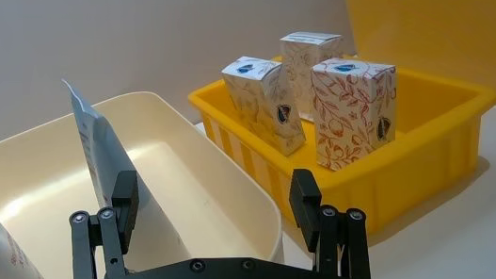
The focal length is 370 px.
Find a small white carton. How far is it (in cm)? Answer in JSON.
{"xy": [256, 81], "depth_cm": 34.7}
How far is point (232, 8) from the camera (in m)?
0.500
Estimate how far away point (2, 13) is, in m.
0.397
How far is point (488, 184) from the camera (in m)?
0.292
